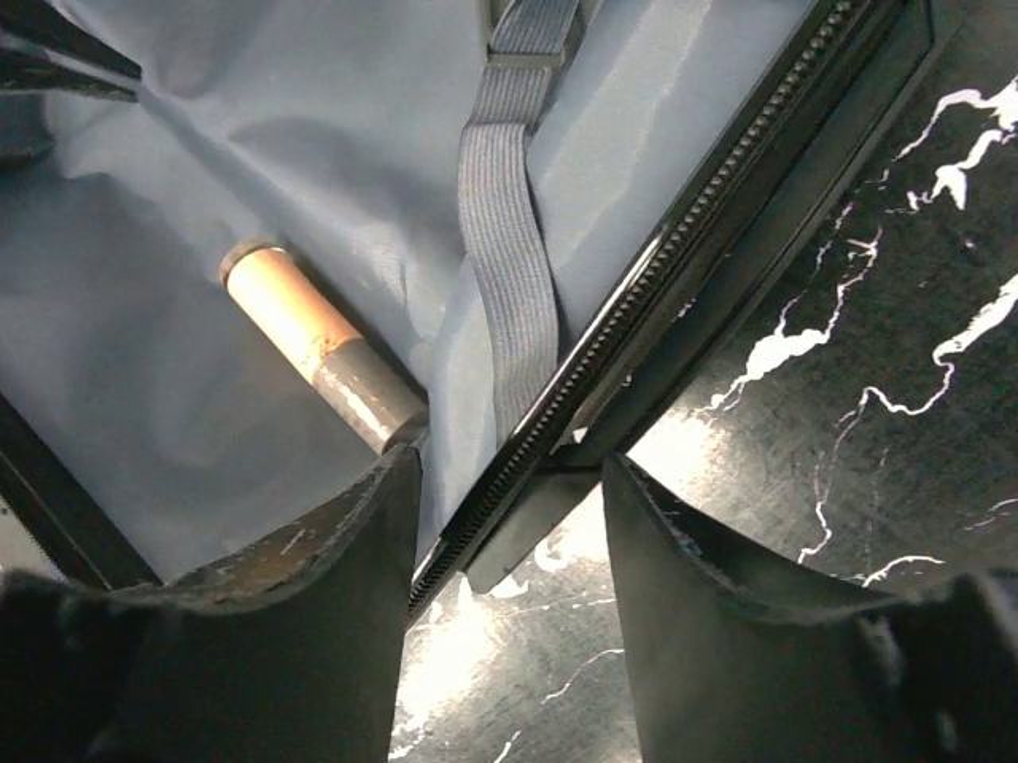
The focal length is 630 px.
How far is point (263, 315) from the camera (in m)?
0.277
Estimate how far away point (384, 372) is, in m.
0.263
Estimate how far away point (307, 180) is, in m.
0.253
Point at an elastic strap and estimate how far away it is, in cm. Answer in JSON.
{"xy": [509, 239], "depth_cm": 18.5}
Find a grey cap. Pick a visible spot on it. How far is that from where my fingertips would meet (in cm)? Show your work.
Where the fingertips would meet: pixel (508, 469), depth: about 14.9 cm
Grey cap: pixel (369, 396), depth: about 25.8 cm
Ahead = object depth - fingertip depth = 25.8 - 14.9 = 10.9 cm
Right of the fingertips: about -5.9 cm
Down from the fingertips: about -1.6 cm
Distance = sqrt(ahead^2 + right^2 + down^2) = sqrt(10.9^2 + (-5.9)^2 + (-1.6)^2) = 12.5 cm
